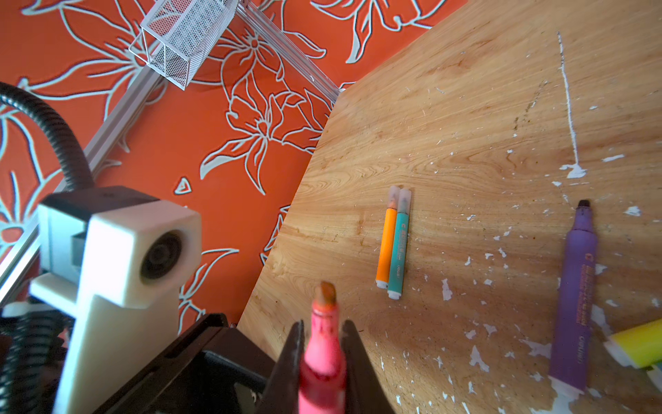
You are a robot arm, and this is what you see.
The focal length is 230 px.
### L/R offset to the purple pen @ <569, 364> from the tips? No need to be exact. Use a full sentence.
Compared with the fingertips, the purple pen @ <569, 364> sits off to the side by 6 inches right.

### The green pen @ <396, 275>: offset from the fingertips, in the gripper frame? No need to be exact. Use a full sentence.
The gripper should go 3 inches right, 4 inches down and 5 inches forward.

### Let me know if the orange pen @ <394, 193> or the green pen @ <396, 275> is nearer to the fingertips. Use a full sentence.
Given the orange pen @ <394, 193> and the green pen @ <396, 275>, the closer one to the gripper is the green pen.

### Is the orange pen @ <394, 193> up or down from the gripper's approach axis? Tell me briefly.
Move down.

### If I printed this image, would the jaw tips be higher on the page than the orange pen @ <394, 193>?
No.

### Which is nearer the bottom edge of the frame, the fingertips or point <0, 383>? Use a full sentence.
Point <0, 383> is nearer the bottom of the frame than the fingertips.

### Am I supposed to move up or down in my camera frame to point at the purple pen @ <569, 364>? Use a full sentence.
From the wrist cam's viewpoint, getting the tool on the purple pen @ <569, 364> means going down.

